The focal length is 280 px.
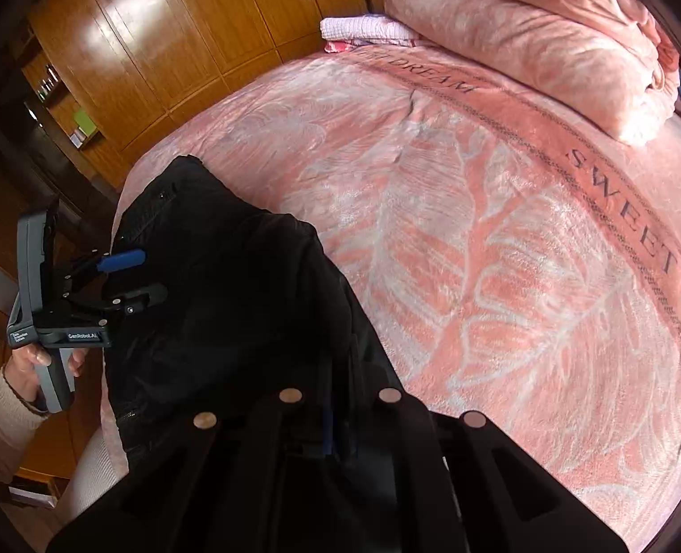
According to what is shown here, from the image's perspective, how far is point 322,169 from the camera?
27.6 cm

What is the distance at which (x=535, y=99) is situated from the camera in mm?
268

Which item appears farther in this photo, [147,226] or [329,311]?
[147,226]

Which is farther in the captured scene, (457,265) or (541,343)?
(457,265)

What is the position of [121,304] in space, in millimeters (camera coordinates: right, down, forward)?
(-170, 22, 162)

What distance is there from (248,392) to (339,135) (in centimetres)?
29.4

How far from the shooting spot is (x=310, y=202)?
256mm

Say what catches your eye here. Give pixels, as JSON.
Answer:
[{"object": "wooden wardrobe", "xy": [159, 51]}]

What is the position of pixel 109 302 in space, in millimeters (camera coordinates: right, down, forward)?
(-178, 20, 154)

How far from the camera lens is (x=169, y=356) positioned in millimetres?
175

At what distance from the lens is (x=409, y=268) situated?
196 millimetres

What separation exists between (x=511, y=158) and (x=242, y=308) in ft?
0.939

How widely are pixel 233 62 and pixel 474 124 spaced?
1647 mm

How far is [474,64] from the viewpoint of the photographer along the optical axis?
0.349 metres

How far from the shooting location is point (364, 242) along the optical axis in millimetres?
219

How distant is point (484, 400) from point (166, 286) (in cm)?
26.3

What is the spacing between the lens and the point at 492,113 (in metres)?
0.265

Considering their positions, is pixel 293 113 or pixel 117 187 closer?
pixel 293 113
